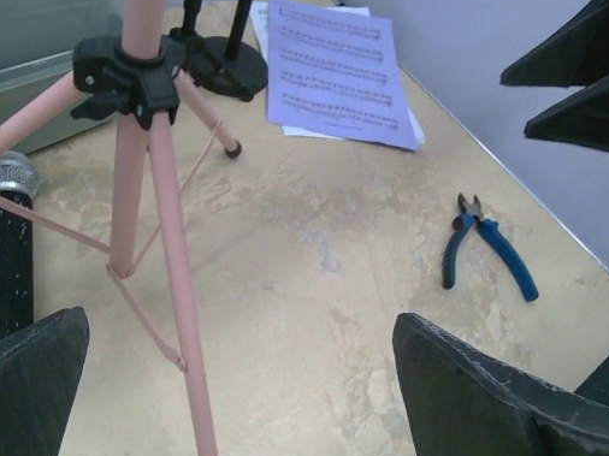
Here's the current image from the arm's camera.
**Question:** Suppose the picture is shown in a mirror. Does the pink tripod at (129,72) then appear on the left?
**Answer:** no

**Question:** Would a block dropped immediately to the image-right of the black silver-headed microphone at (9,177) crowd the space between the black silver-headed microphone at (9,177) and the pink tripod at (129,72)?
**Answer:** yes

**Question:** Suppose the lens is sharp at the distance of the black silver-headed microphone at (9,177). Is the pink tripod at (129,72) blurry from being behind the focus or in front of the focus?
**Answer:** in front of the focus

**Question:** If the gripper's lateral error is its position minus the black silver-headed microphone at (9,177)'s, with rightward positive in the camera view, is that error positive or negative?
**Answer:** positive

